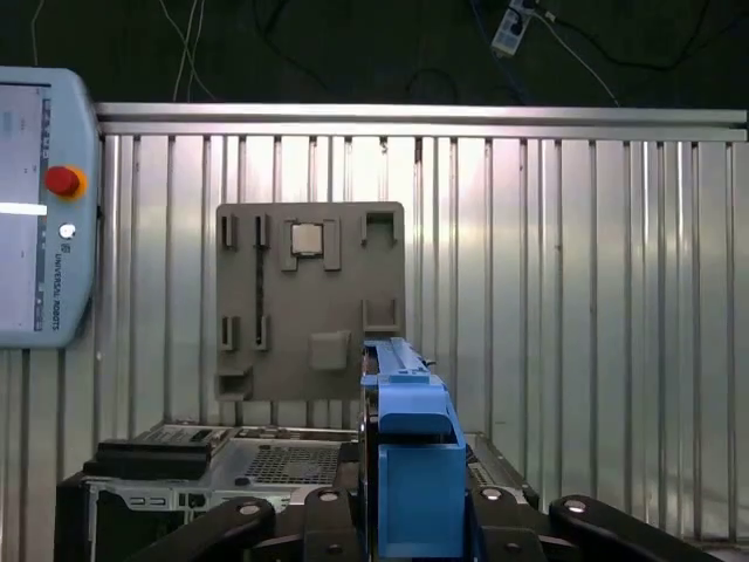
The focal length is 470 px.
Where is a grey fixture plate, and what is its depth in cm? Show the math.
Pixel: (310, 299)
Edge pixels: (310, 203), (310, 401)
Span in the image = 401 - 203 = 198 px
Real span ≈ 21.8 cm
Distance = focal length * real span / span in the image = 470 * 21.8 / 198 = 51.7 cm
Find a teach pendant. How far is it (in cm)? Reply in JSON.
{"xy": [35, 211], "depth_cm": 48.7}
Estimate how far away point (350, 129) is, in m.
0.528
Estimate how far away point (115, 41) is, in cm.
136.6
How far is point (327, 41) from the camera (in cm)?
136.1
